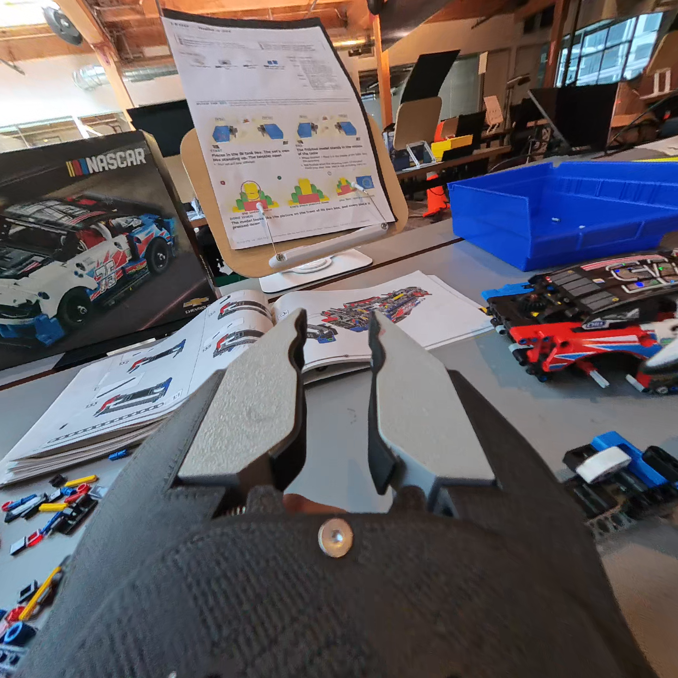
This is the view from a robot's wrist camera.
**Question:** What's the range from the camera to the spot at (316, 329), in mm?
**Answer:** 327

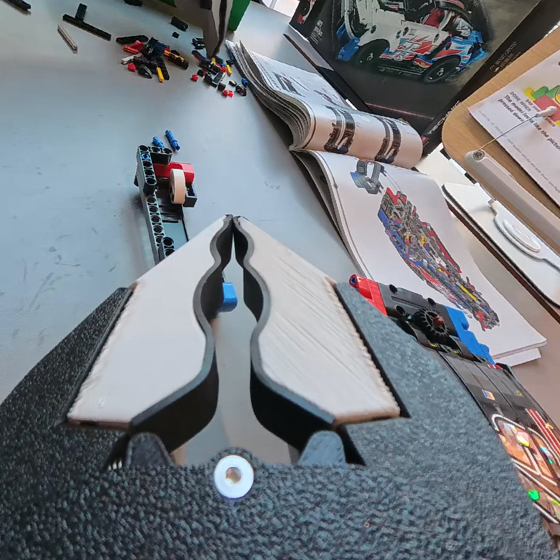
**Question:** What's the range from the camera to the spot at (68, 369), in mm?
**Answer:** 68

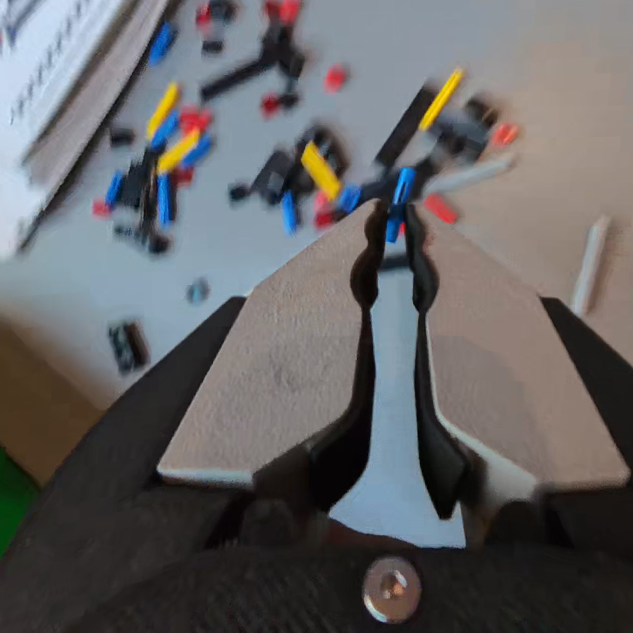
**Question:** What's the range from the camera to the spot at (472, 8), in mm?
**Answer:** 178

